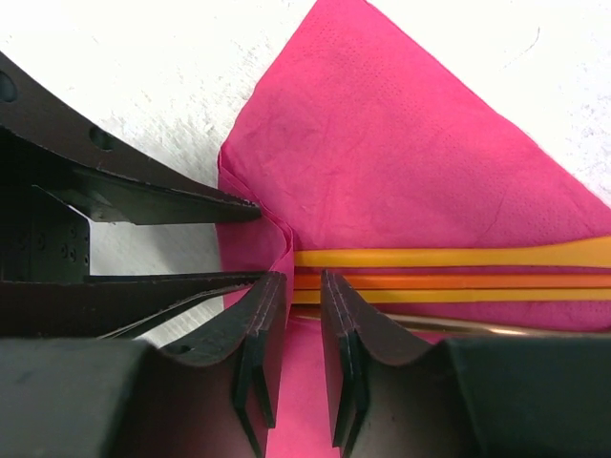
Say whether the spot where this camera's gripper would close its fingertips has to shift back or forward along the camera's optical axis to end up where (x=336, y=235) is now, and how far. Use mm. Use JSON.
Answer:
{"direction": "forward", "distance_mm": 26}

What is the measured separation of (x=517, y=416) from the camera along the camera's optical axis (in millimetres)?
29

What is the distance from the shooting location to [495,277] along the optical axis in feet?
0.495

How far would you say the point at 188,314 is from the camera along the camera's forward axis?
0.211 meters

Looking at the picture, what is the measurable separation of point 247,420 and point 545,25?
165 millimetres

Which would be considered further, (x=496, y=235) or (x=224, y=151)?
(x=224, y=151)

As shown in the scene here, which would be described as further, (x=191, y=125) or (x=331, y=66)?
(x=191, y=125)

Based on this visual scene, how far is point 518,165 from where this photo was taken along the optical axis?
0.478 ft

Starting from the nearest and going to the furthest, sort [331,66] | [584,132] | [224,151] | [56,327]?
[56,327] < [584,132] < [331,66] < [224,151]

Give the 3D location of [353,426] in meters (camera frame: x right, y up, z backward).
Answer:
(0.011, -0.042, -0.079)

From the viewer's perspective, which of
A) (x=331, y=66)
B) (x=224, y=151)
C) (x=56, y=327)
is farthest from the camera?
(x=224, y=151)

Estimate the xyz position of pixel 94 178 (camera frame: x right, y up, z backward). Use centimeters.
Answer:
(-6.8, 1.6, -12.0)

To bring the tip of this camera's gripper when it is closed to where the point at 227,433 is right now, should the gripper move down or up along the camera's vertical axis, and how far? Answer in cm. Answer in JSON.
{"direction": "down", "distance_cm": 1.7}

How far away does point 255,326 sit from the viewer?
0.089 metres

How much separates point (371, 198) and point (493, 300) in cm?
6.5

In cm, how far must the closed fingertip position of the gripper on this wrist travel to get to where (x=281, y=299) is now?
1.9

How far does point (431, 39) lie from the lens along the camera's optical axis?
15.3cm

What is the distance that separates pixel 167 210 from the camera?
0.158 m

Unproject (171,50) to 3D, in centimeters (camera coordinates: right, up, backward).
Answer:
(-7.0, 9.4, -19.6)

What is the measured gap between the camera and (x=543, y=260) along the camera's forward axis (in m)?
0.144

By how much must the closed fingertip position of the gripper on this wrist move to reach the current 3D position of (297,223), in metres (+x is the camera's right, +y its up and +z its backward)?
(0.000, 0.021, -0.032)

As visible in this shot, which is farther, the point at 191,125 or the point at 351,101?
the point at 191,125

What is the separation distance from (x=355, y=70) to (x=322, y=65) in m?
0.016

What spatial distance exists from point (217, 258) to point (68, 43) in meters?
0.158

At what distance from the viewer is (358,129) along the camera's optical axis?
16.7 cm

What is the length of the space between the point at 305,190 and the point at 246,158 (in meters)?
0.035

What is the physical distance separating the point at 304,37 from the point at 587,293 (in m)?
0.157
